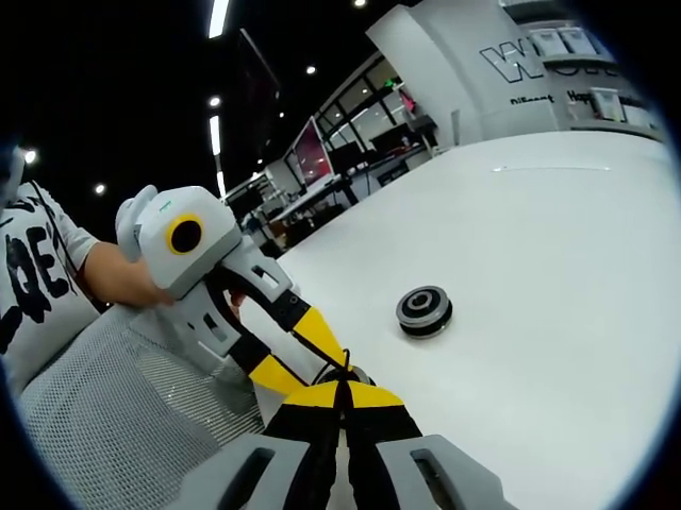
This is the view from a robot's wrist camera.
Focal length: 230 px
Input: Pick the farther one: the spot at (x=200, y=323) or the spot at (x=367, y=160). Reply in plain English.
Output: Of the spot at (x=200, y=323) and the spot at (x=367, y=160), the more distant from the viewpoint is the spot at (x=367, y=160).
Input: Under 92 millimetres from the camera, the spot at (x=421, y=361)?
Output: nope
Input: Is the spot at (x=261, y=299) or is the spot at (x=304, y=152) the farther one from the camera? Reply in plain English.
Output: Checking the spot at (x=261, y=299) against the spot at (x=304, y=152), the farther from the camera turns out to be the spot at (x=304, y=152).
